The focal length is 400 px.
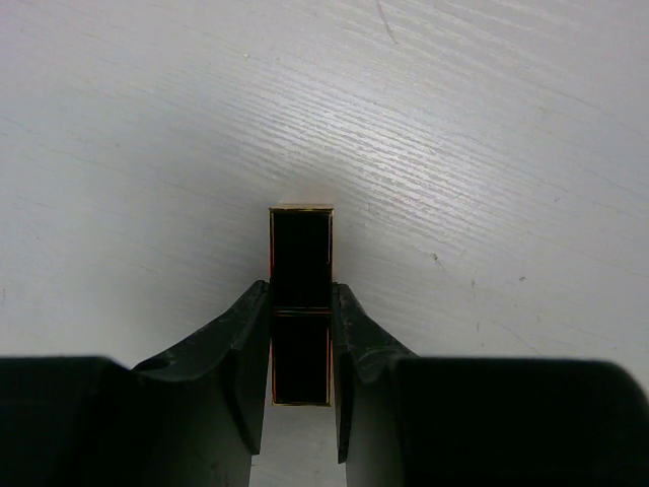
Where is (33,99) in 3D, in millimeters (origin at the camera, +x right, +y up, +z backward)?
(-109, 57, -151)

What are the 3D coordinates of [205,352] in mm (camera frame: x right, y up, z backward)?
(-23, -22, -82)

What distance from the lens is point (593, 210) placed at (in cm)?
15.6

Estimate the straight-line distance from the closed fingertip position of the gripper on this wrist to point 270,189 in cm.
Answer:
4.2

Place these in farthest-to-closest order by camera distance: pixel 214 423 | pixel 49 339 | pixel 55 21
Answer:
pixel 49 339, pixel 55 21, pixel 214 423

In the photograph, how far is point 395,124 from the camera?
151 millimetres

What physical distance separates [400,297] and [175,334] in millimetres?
94

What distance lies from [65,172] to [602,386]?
17.9cm

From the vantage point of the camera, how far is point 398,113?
0.494ft

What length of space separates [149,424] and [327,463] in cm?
14.8

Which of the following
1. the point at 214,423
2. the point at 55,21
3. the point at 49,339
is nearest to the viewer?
the point at 214,423

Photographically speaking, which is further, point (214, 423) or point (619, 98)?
point (619, 98)

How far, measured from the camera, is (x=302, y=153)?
6.04 inches

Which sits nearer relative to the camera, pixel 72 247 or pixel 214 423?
pixel 214 423

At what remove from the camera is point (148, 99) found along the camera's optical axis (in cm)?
15.1

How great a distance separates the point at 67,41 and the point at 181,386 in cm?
15.6

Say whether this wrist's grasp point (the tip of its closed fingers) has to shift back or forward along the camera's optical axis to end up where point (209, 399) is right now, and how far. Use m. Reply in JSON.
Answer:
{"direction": "back", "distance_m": 0.088}

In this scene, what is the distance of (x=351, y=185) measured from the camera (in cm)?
15.5

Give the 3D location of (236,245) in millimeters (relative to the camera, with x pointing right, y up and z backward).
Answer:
(-32, 1, -159)

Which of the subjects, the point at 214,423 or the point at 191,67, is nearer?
the point at 214,423

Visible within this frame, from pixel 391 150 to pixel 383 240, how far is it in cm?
3.5

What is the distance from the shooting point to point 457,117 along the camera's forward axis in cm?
15.1

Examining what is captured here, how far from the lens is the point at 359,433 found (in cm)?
5.6

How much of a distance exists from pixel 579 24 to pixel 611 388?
0.16m

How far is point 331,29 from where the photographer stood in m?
0.15

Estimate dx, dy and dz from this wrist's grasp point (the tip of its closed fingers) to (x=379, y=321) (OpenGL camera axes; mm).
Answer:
(31, -14, -14)

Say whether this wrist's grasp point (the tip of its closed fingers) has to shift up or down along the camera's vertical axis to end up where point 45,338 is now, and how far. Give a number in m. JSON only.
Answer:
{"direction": "down", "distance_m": 0.022}
